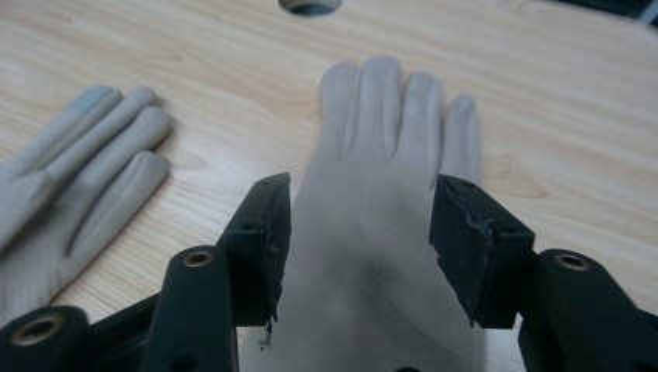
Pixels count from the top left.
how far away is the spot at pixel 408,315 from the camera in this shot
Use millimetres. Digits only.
122
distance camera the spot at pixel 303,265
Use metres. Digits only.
0.132
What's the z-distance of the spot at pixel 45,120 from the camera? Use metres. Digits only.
0.191
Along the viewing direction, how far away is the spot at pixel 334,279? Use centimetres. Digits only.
12.9
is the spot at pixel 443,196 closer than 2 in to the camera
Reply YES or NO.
NO.
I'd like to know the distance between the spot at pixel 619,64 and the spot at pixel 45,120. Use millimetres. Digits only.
361
